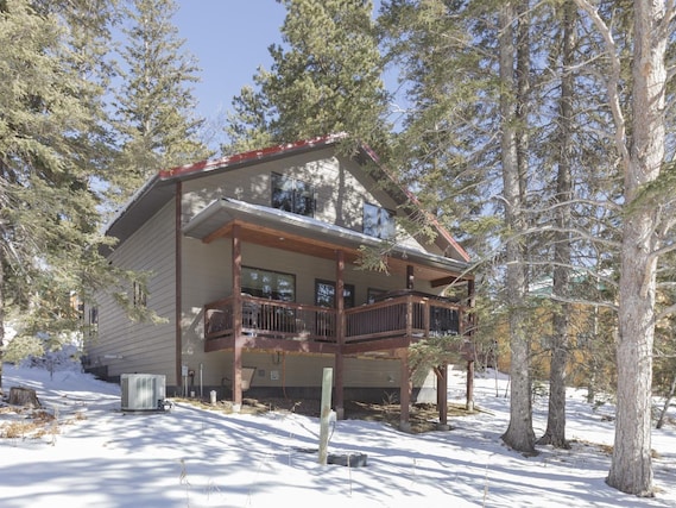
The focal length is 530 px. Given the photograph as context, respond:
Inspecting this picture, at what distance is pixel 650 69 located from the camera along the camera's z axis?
7.90 meters

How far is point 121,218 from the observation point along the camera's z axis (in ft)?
48.4

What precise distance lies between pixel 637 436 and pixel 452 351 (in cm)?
371

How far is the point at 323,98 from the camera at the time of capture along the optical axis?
72.3ft

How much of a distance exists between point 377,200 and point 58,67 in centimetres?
954

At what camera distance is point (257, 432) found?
876cm

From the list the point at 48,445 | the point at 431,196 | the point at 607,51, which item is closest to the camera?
the point at 48,445

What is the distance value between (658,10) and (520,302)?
5.19m

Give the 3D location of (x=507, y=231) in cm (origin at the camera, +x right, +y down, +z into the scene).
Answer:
(280, -37, 863)

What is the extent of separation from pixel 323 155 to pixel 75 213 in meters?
7.51

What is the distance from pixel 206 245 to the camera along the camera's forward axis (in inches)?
514

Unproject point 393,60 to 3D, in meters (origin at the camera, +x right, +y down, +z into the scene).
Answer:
(1.24, -4.29, 11.63)

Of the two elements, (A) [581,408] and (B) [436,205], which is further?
(A) [581,408]

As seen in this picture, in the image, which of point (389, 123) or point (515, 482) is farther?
point (389, 123)

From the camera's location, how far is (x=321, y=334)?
13059 millimetres

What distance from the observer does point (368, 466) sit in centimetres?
699

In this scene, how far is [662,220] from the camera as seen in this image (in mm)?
7825

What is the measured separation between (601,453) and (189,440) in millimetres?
9119

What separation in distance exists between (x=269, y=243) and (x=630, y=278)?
27.6 ft

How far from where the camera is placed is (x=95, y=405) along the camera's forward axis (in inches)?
411

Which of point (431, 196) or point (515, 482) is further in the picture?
point (431, 196)

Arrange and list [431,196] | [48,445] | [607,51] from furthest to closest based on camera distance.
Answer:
[431,196]
[607,51]
[48,445]

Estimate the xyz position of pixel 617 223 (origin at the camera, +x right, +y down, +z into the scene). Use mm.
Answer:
(6227, -690, 11669)
